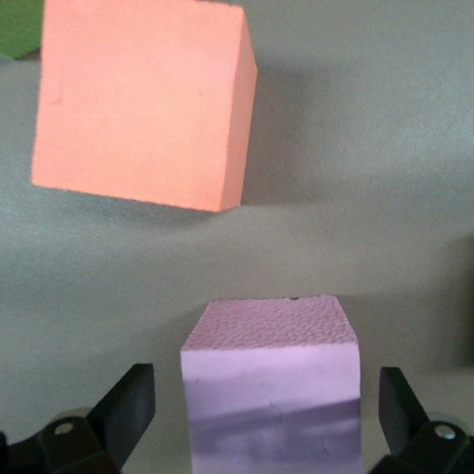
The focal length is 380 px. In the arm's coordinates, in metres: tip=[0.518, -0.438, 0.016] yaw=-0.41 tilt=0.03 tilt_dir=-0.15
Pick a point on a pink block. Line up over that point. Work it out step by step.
Pink block: pixel (272, 381)
Spot straight below the gripper: (267, 385)
Offset right in the picture ≈ 0.003 m
Offset up in the picture ≈ 0.018 m
Picture right, in the arm's axes = (cos(yaw), sin(yaw)) = (cos(-0.41), sin(-0.41)) = (0.917, -0.399)
Picture up, in the arm's axes = (-sin(yaw), cos(yaw)) = (0.399, 0.917)
Move = offset right * picture right + offset up * picture up = 0.003 * (0.917, -0.399) + 0.018 * (0.399, 0.917) = (0.010, 0.015) m
Goal = tip + move = (0.518, -0.438) + (0.010, 0.015) = (0.528, -0.423) m
Length of the move = sqrt(0.010^2 + 0.015^2) = 0.018 m
Lined up before moving (within 0.02 m)? 0.018 < 0.02, so yes
